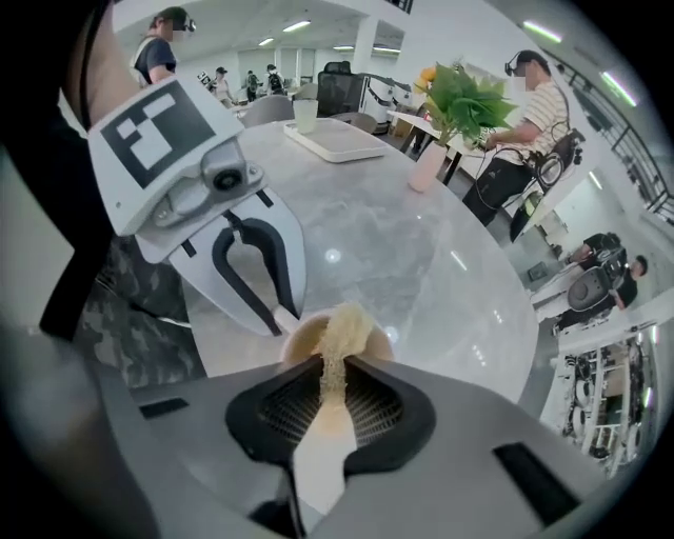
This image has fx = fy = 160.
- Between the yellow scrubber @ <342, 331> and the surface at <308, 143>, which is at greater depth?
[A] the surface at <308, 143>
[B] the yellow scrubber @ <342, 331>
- [A] the surface at <308, 143>
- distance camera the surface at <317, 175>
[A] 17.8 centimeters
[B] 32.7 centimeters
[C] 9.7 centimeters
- [B] 32.7 centimeters
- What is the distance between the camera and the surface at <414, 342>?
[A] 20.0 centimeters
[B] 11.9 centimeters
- [A] 20.0 centimeters
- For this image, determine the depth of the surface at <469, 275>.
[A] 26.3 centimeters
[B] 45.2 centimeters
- [A] 26.3 centimeters
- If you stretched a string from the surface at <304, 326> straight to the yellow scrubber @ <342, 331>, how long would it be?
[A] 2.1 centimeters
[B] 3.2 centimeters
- [B] 3.2 centimeters
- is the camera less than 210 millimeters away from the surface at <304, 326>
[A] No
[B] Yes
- [B] Yes
